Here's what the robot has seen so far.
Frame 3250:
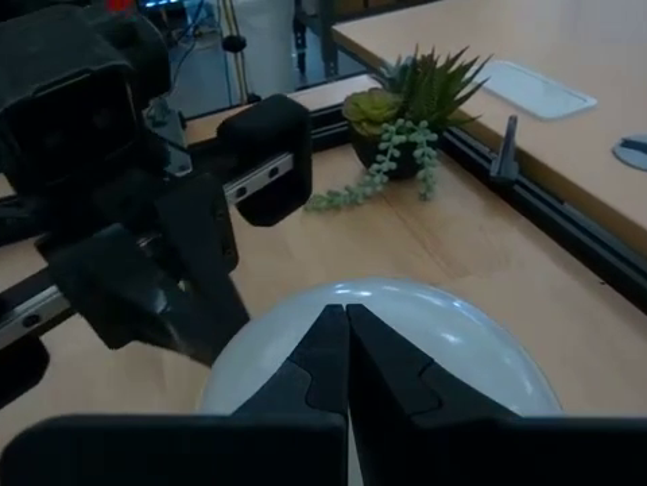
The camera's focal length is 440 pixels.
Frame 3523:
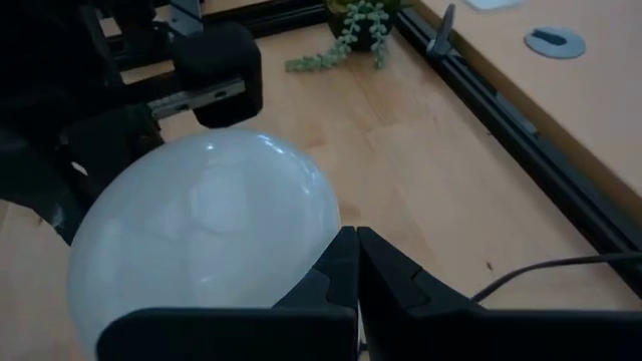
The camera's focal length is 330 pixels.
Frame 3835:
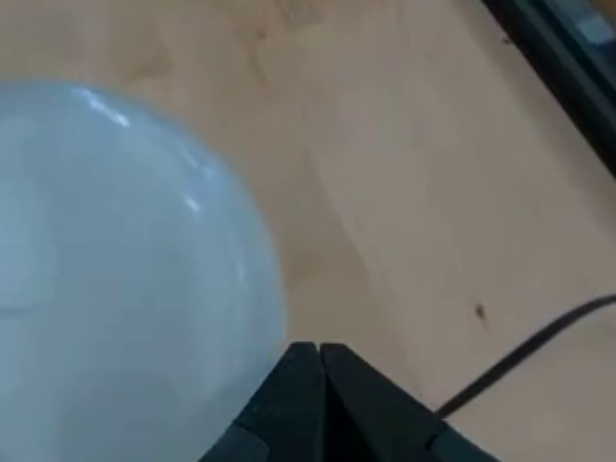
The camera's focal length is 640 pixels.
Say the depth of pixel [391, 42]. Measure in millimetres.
Maybe 363 mm.
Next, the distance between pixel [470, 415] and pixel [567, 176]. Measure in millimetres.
Approximately 129 mm.
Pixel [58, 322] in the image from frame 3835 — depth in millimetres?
The camera is 110 mm from pixel [58, 322] in the image from frame 3835.
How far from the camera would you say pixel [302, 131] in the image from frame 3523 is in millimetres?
It's 379 mm away.
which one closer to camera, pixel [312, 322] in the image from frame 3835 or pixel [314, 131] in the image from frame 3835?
I'd say pixel [312, 322] in the image from frame 3835.
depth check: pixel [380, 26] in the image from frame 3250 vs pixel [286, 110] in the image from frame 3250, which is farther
That's pixel [380, 26] in the image from frame 3250.
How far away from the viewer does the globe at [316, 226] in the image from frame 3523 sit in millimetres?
It's about 111 mm away.
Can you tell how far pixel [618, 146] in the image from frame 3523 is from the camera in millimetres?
331 mm.
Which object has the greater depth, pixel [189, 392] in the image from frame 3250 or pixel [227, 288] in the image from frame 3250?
I think pixel [189, 392] in the image from frame 3250.
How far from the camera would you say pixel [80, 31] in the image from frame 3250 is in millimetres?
About 147 mm.
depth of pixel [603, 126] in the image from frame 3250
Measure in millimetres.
Estimated at 516 mm.
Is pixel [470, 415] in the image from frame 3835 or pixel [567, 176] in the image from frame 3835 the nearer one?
Pretty sure it's pixel [470, 415] in the image from frame 3835.
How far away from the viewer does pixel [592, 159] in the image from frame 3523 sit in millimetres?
Approximately 327 mm.
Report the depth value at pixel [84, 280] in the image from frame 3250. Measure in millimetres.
152 mm from the camera.
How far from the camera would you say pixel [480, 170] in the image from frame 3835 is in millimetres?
It's 323 mm away.
